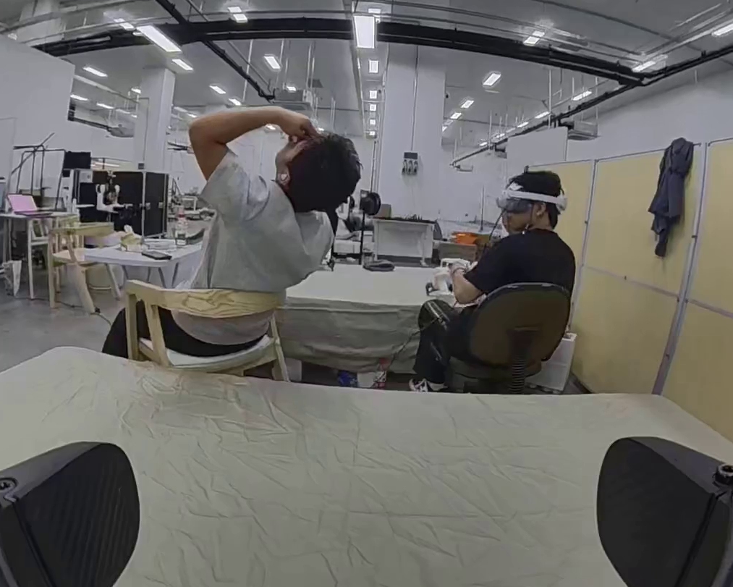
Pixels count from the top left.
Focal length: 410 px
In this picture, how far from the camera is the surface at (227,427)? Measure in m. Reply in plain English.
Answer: Roughly 0.88 meters.
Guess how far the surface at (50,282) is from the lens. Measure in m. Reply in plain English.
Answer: Somewhere near 2.68 meters.
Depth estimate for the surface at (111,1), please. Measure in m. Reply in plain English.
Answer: 4.89 meters.
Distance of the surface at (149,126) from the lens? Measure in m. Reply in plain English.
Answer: Estimated at 7.54 meters.
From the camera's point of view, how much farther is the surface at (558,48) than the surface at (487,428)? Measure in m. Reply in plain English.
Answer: About 4.97 meters.
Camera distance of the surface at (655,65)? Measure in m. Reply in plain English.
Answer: Approximately 5.92 meters.
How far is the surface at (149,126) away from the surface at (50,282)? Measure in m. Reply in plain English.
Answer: Around 6.36 meters.
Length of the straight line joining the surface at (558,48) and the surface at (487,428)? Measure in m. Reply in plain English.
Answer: The distance is about 7.49 meters.
